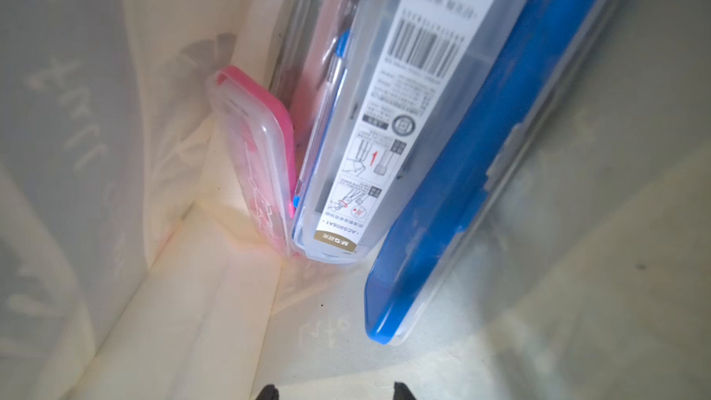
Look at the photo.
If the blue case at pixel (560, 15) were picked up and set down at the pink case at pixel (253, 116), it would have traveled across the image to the left.
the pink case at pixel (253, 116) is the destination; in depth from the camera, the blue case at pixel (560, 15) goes farther
